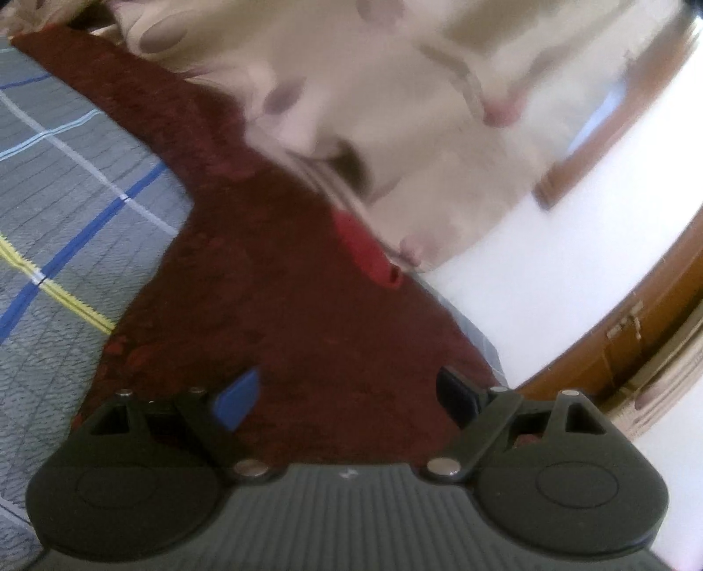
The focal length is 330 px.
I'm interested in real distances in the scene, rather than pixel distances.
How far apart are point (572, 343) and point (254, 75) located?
43.38 inches

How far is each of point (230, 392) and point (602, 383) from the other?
4.760ft

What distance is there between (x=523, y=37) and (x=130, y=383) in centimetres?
65.9

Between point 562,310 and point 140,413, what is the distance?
974mm

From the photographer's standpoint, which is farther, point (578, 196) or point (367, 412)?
point (578, 196)

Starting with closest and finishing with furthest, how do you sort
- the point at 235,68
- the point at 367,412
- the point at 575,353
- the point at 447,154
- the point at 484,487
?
the point at 484,487 → the point at 367,412 → the point at 235,68 → the point at 447,154 → the point at 575,353

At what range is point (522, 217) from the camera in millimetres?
630

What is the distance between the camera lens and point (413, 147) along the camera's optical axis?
47.8 centimetres

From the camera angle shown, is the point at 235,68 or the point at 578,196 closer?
the point at 235,68

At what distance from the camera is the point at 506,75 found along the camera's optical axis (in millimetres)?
404

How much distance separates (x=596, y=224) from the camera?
2.113ft

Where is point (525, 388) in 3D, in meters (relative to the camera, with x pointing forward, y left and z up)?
(0.943, -0.579, -0.324)

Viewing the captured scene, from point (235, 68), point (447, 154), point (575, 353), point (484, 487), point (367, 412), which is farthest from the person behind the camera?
point (575, 353)

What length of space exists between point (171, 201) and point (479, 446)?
26.4cm

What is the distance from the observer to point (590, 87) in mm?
444

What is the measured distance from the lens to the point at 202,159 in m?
0.27

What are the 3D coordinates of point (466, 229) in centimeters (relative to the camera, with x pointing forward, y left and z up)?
(62.5, -23.2, 12.3)

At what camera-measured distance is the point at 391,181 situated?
54.3cm

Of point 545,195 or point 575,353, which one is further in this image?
point 575,353

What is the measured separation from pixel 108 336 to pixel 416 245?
57.8 cm

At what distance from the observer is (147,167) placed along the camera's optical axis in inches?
9.11

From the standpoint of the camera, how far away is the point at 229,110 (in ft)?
1.07

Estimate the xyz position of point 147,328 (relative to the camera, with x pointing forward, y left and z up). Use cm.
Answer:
(14.3, 10.5, -2.0)
